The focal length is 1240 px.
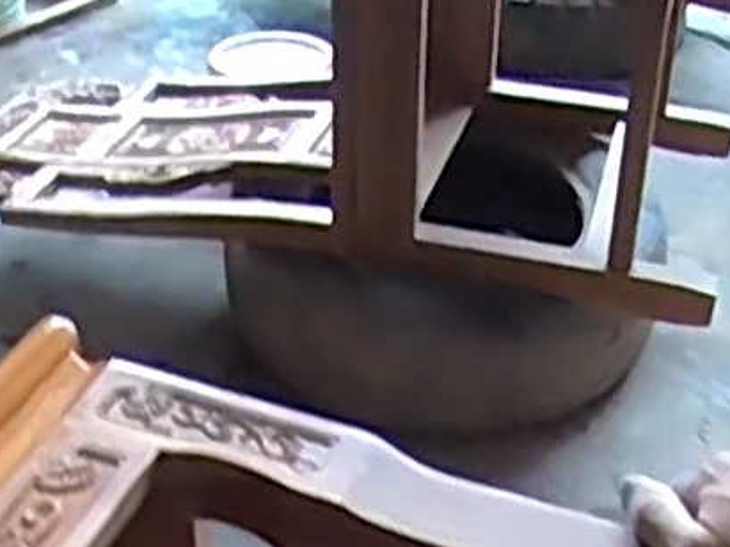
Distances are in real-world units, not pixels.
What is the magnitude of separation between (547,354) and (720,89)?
0.916m

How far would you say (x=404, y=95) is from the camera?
125.5cm

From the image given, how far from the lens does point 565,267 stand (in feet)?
4.215

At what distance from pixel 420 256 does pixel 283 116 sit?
1.048ft

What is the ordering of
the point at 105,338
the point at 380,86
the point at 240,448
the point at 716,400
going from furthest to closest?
the point at 105,338
the point at 716,400
the point at 380,86
the point at 240,448

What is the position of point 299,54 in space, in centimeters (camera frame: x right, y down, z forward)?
(-9.1, -30.2, 170.0)

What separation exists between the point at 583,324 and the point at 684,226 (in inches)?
16.04

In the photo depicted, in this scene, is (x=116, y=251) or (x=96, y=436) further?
(x=116, y=251)

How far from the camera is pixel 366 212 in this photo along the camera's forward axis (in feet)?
4.346

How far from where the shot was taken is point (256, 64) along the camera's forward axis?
1.738 meters

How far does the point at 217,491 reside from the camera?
58.8 cm

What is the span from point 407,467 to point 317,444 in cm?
4.4

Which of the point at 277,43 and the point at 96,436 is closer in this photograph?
the point at 96,436

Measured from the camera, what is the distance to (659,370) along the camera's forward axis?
1.452 m

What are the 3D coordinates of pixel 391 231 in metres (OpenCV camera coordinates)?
(0.029, -0.045, 1.328)

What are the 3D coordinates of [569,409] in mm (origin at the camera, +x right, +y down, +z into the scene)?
(220, 146, 1346)

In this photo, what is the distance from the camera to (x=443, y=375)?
133.7 centimetres

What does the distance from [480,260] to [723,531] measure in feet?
2.621

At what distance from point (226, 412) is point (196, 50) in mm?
1604

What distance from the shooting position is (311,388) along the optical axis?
1.465 meters

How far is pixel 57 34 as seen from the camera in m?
2.151

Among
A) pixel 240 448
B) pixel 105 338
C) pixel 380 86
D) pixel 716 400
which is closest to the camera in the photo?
pixel 240 448

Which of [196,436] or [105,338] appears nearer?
[196,436]
